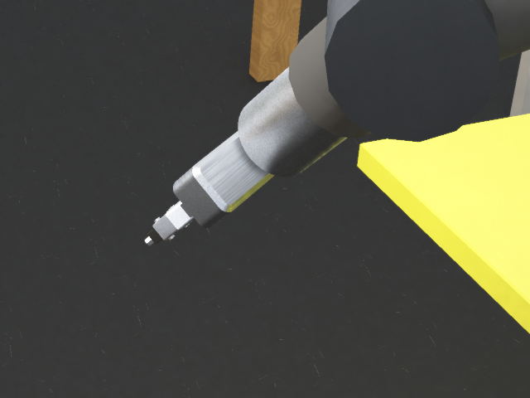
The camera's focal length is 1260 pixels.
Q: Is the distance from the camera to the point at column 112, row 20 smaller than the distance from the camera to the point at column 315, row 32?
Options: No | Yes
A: No
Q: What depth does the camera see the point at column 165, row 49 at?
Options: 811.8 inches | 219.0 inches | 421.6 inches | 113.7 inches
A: 113.7 inches
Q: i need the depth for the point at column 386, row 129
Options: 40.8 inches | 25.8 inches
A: 25.8 inches
